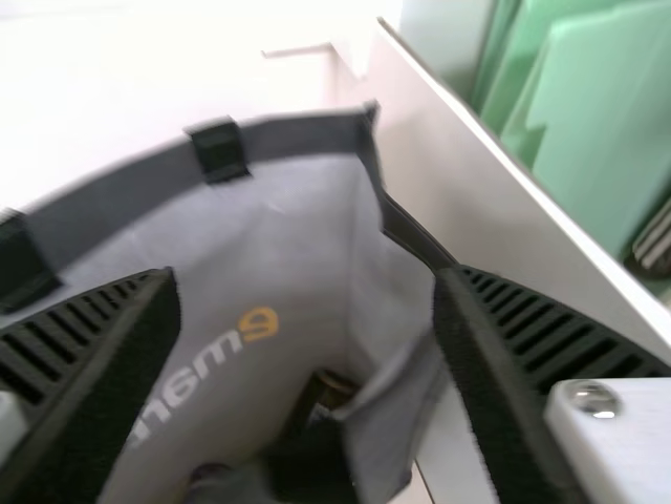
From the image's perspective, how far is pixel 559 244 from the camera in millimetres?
204

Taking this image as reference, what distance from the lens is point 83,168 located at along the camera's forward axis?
0.41m

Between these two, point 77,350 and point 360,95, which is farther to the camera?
point 360,95

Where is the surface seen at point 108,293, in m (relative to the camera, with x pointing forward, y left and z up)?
(0.097, 0.054, -0.010)

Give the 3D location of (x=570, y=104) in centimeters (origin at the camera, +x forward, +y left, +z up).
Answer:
(51.9, -29.9, 18.7)

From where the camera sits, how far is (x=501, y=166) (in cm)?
22.9

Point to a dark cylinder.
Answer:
[330,391]

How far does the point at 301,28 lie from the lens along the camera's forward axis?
371 mm

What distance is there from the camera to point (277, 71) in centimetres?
39.7

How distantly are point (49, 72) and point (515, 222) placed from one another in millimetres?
373

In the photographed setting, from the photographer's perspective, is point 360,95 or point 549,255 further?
point 360,95

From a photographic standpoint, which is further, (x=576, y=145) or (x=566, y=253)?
(x=576, y=145)

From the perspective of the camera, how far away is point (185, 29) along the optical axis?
344 mm

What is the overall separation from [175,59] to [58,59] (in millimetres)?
90

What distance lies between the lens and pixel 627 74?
20.39 inches

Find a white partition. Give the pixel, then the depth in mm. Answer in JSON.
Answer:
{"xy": [472, 198], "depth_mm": 261}

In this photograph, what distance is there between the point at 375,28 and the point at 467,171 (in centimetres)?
15.1

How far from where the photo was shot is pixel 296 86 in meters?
0.42

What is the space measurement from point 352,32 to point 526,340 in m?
0.33
